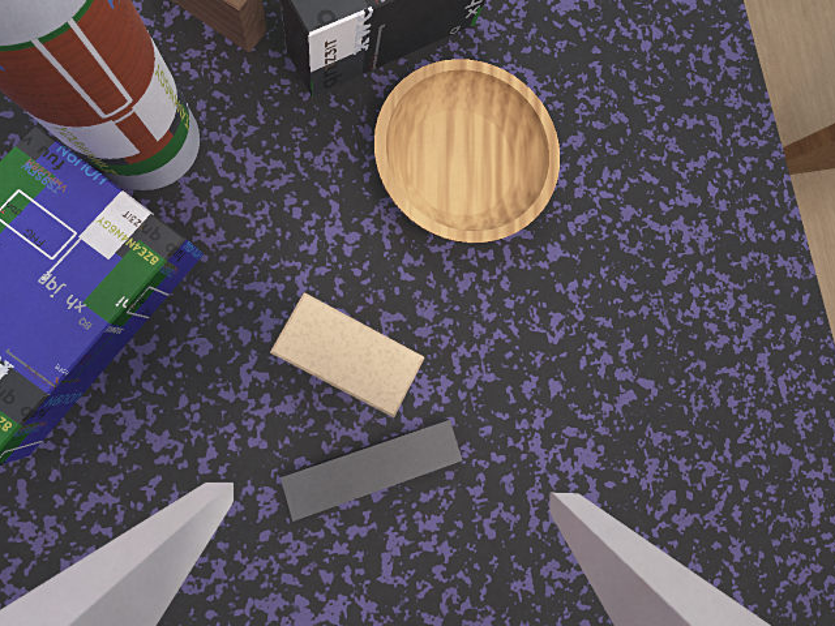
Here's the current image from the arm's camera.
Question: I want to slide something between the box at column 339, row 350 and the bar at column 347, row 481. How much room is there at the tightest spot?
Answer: 1.7 cm

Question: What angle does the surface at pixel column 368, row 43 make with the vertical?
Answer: 0°

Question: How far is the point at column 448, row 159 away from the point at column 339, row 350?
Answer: 11.8 cm

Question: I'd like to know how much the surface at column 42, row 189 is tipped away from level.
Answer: 0°

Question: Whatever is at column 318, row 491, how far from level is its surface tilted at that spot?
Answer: 0°

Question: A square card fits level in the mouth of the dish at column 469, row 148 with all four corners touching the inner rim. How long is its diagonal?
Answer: 7.3 cm

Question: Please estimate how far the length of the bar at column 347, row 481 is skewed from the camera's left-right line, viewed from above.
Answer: 18°

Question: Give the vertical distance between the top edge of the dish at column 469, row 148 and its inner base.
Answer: 1.3 cm

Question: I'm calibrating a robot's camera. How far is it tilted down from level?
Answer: 77°

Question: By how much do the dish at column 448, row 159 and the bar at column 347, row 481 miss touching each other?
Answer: 7.5 cm

